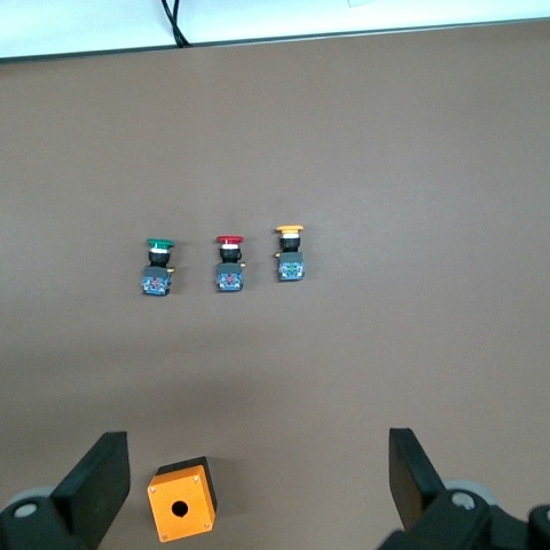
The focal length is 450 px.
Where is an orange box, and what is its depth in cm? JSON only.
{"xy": [182, 495], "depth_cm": 58.3}
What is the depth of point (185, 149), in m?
0.64
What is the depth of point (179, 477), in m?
0.59
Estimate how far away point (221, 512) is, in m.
0.65
